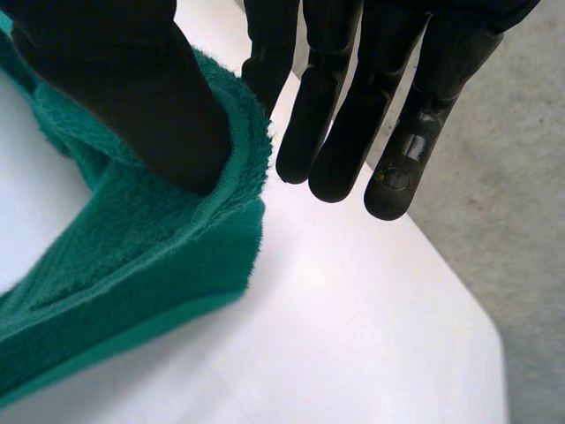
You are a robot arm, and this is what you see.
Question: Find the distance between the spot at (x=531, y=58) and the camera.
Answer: 52.7cm

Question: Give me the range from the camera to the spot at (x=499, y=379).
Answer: 54.0cm

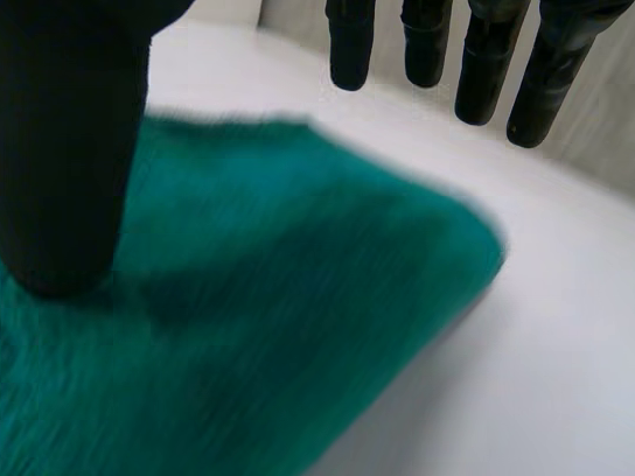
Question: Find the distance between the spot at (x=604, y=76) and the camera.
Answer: 51.7cm

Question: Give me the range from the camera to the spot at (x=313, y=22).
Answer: 76.8cm

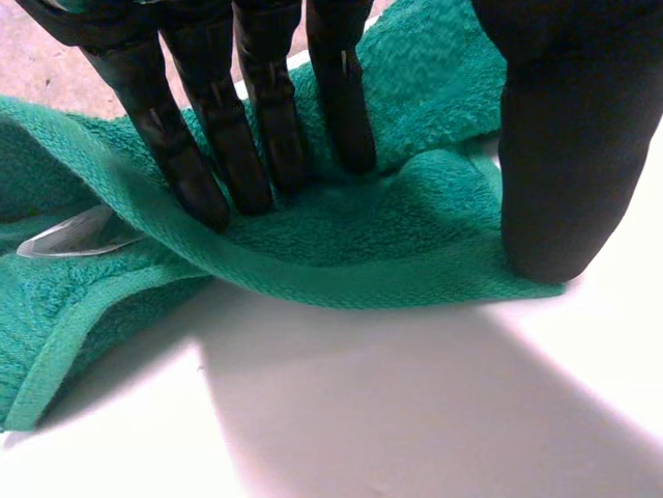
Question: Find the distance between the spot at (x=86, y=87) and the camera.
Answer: 54.2cm

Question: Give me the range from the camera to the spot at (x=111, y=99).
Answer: 55.8cm

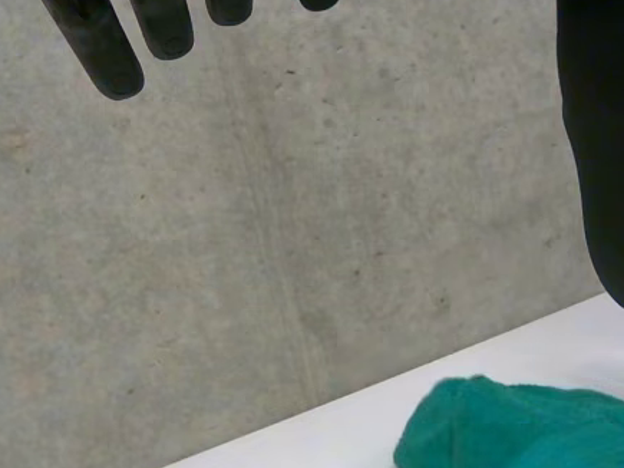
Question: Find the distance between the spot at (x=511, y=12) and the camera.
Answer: 79.9cm

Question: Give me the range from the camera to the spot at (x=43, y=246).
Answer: 63.7cm

